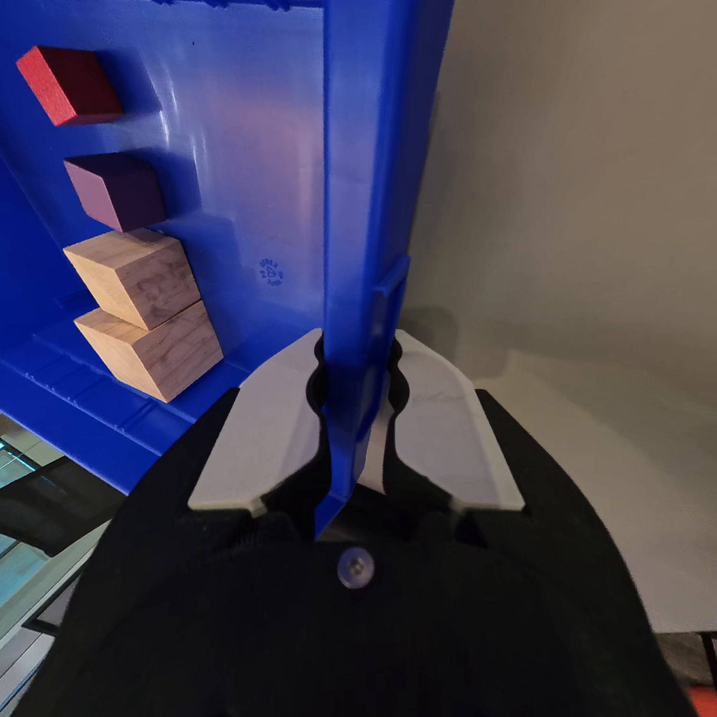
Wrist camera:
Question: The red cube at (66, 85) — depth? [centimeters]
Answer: 11.5 cm

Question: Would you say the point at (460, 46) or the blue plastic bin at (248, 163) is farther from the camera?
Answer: the blue plastic bin at (248, 163)

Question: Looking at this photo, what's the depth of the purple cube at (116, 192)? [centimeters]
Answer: 13.3 cm

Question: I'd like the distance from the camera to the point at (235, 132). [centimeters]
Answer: 11.7 cm

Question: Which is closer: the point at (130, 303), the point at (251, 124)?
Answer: the point at (251, 124)

